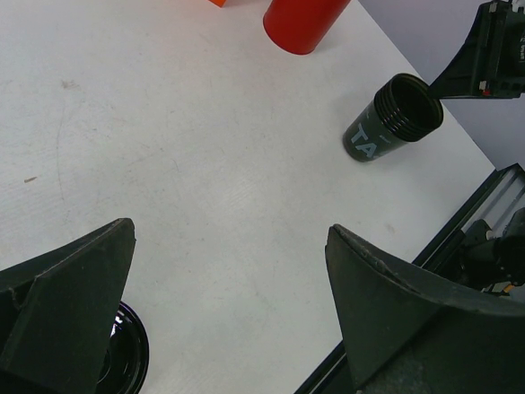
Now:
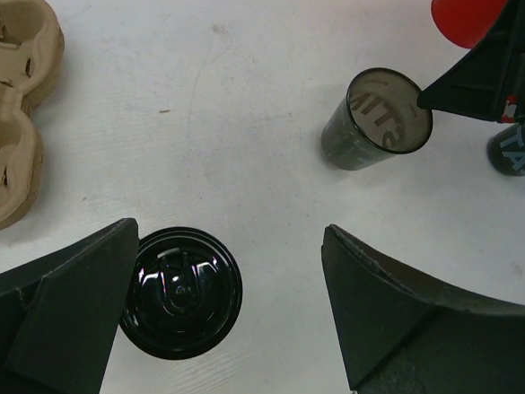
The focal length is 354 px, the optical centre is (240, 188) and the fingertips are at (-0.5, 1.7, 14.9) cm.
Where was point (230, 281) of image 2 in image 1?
[134, 332]
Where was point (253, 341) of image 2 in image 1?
[182, 376]
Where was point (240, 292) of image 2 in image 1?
[145, 339]
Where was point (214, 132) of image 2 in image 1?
[90, 186]
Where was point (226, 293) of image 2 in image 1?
[134, 343]
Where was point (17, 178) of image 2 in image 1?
out of view
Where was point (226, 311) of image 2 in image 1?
[137, 361]
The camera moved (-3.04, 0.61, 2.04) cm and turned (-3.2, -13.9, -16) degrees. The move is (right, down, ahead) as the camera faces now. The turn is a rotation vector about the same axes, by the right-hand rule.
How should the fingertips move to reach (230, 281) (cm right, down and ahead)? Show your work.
In image 1: (134, 332)
Lens distortion: small
Corrected for the turn = (134, 332) rotated by (3.2, 13.9, 16) degrees = (193, 282)
Shift in x = 193 − 230 = -37 px
Pixels from centre = 193 − 240 = -47 px
Depth = (focal length × move right − pixels from centre × move ahead) ÷ shift = (354 × (-3.04) − (-47) × 2.04) ÷ (-37) = (-1076.16 − (-95.88)) ÷ (-37) = -980.28 ÷ (-37) = 26.5 cm
Right of the camera = (x − centre x) × depth ÷ focal length = (230 − 240) × 26.5 ÷ 354 = -0.7 cm
Down from the camera = (y − centre y) × depth ÷ focal length = (281 − 188) × 26.5 ÷ 354 = 7.0 cm
From the fingertips = (right, down, depth) − fingertips = (-0.7, 7.0, 26.5) − (-0.5, 1.7, 14.9) = (-0.2, 5.3, 11.6) cm
Would closing now pinch that exact spot? no
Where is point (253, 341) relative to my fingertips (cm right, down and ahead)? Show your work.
In image 1: (182, 376)
Lens distortion: small
Corrected for the turn = (182, 376) rotated by (3.2, 13.9, 16) degrees = (223, 337)
Shift in x = 223 − 253 = -30 px
Pixels from centre = 223 − 240 = -17 px
Depth = (focal length × move right − pixels from centre × move ahead) ÷ shift = (354 × (-3.04) − (-17) × 2.04) ÷ (-30) = (-1076.16 − (-34.68)) ÷ (-30) = -1041.48 ÷ (-30) = 34.7 cm
Right of the camera = (x − centre x) × depth ÷ focal length = (253 − 240) × 34.7 ÷ 354 = 1.3 cm
Down from the camera = (y − centre y) × depth ÷ focal length = (341 − 188) × 34.7 ÷ 354 = 15.0 cm
From the fingertips = (right, down, depth) − fingertips = (1.3, 15.0, 34.7) − (-0.5, 1.7, 14.9) = (1.8, 13.3, 19.8) cm
Would closing now pinch that exact spot? no
